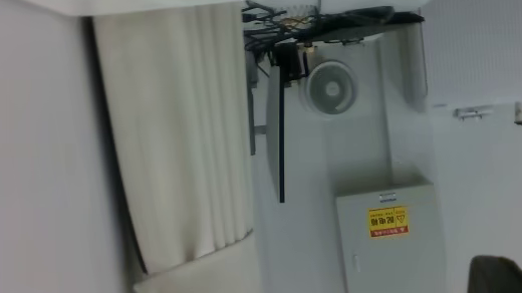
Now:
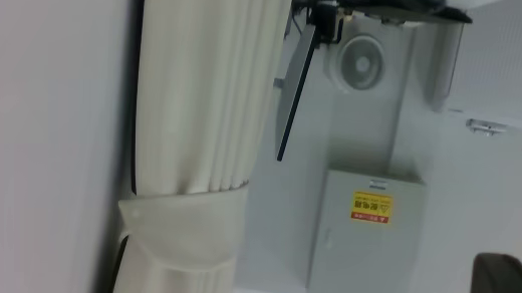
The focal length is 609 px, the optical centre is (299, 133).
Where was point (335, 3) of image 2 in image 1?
[293, 40]
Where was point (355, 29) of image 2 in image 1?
[320, 58]
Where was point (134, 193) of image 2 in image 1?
[145, 273]
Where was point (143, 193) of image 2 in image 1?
[154, 270]
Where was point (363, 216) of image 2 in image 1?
[383, 231]
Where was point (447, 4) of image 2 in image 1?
[395, 10]
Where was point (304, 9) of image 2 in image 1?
[266, 54]
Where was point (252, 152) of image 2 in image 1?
[247, 201]
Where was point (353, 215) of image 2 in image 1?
[373, 233]
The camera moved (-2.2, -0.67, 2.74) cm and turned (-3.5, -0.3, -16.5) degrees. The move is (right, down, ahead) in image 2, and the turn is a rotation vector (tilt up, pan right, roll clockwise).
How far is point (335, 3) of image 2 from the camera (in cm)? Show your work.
Same point in image 1: (293, 40)
Lens distortion: small
With the camera's turn undone = (293, 40) rotated by (3.5, 0.3, 16.5) degrees = (328, 5)
Parallax in x = 328 - 335 = -7 px, too small to triangulate
Depth: about 190.5 cm
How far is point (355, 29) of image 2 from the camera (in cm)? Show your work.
Same point in image 1: (320, 58)
Lens distortion: small
With the camera's turn undone = (320, 58) rotated by (3.5, 0.3, 16.5) degrees = (349, 30)
Parallax in x = 349 - 355 = -6 px, too small to triangulate
Depth: about 283.1 cm
